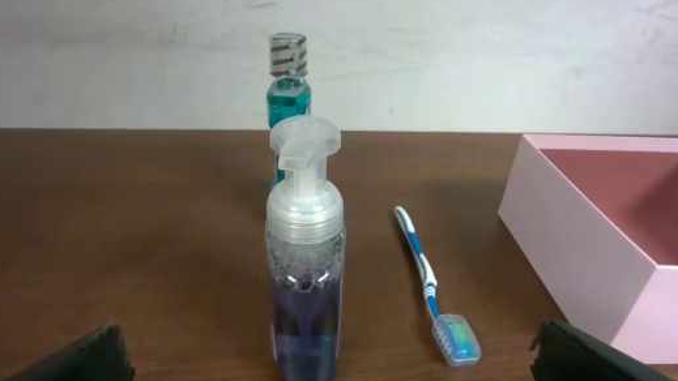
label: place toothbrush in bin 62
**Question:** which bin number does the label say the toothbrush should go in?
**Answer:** the label says it goes in bin 62.

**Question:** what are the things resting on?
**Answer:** a dark brown wooden surface

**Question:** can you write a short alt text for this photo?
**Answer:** a pump bottle, a teal bottle, a toothbrush and an open pink box sit on a brown table.

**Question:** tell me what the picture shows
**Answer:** there's a clear pump bottle with purple liquid in front of a teal bottle, with a blue and white toothbrush and a pink box to the right.

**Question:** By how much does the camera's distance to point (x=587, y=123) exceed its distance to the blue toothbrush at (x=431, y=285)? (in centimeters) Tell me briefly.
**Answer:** About 32 centimeters further away.

